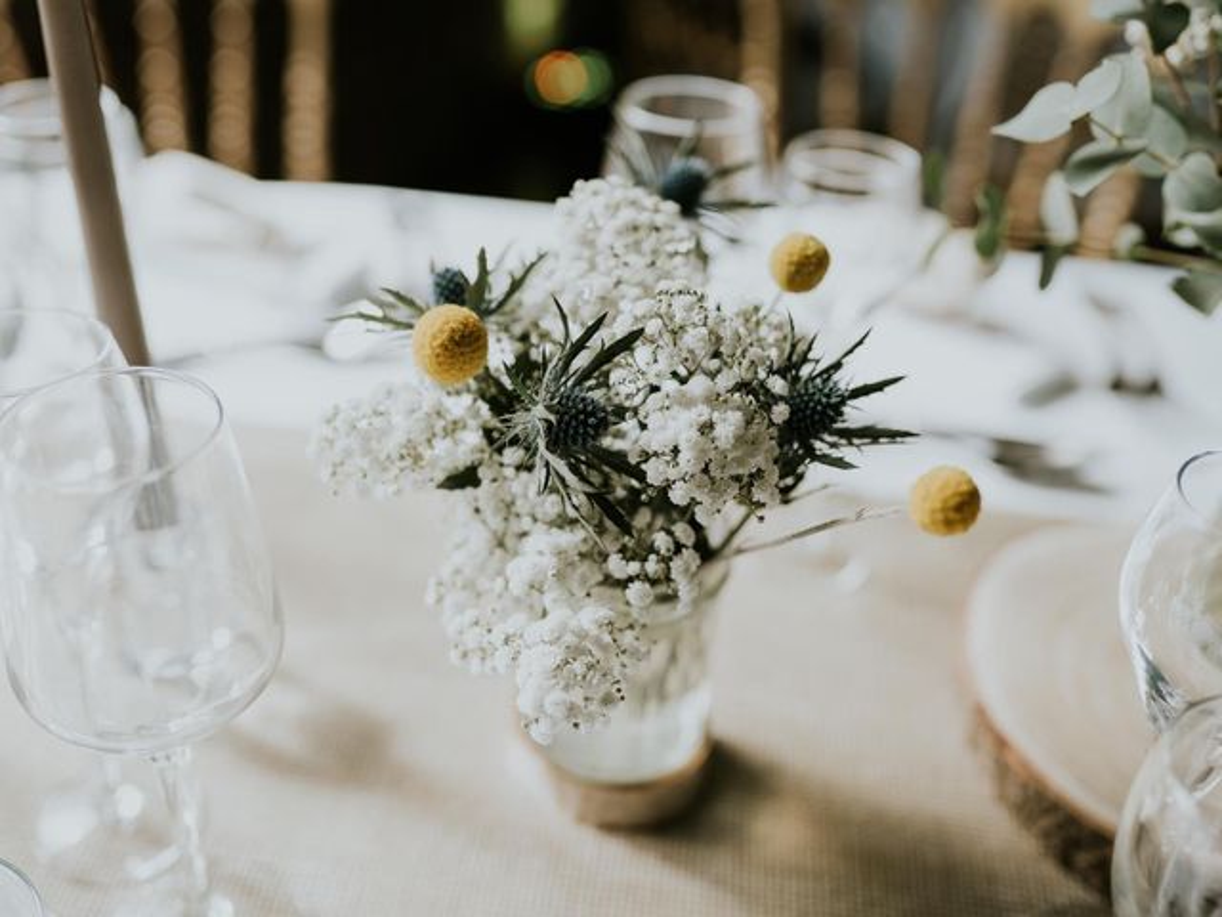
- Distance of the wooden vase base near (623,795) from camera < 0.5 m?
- no
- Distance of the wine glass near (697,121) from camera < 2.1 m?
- yes
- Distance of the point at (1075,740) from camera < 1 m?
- yes
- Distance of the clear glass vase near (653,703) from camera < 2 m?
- yes
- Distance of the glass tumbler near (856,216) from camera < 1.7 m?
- yes
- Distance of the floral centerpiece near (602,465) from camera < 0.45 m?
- no
